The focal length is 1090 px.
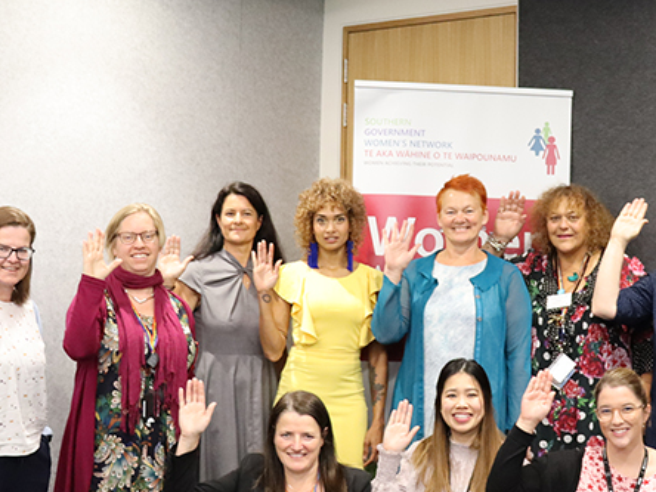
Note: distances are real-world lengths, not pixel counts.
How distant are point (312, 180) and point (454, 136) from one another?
1353mm

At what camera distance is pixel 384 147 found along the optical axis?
5.01 metres

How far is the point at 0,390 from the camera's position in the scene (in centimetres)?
385

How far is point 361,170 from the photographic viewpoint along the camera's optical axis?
503cm

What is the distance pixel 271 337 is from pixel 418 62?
191 centimetres

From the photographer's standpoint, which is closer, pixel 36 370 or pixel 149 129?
pixel 36 370

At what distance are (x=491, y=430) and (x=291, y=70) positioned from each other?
9.75 ft

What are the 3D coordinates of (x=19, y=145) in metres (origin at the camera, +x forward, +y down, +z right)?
(4.80, -0.43, -1.31)

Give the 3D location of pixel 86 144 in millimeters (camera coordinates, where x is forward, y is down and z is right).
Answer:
(5052, -465, -1085)

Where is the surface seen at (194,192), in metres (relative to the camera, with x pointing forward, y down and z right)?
(5.50, -0.27, -0.66)

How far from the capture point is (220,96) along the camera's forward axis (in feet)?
18.4

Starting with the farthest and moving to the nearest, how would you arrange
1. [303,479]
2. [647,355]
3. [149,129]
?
[149,129]
[647,355]
[303,479]

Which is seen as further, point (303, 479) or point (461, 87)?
point (461, 87)

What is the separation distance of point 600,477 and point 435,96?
7.40ft

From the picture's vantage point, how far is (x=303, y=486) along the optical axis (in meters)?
3.60

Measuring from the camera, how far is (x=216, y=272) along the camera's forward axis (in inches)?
183

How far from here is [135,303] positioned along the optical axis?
13.8 feet

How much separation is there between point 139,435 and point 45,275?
1087 millimetres

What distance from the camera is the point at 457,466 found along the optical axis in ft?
11.6

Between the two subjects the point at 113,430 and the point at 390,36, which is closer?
the point at 113,430

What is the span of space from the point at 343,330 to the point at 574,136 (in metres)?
1.53

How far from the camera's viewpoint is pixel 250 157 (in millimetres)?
5751

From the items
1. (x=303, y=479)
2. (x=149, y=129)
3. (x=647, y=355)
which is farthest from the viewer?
(x=149, y=129)
